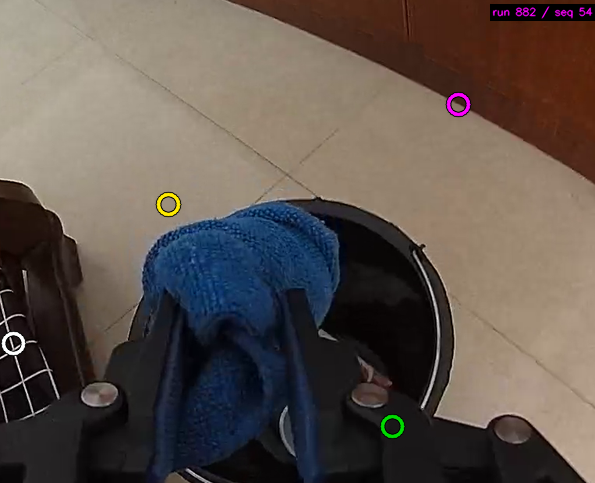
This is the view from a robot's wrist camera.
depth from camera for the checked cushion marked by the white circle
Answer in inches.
approximately 20.3 in
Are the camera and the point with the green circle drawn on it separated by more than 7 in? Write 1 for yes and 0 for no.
0
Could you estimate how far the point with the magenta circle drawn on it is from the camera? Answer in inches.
approximately 28.9 in
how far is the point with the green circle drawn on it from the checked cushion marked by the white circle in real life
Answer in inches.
approximately 22.8 in
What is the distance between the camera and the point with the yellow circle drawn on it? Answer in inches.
approximately 29.5 in
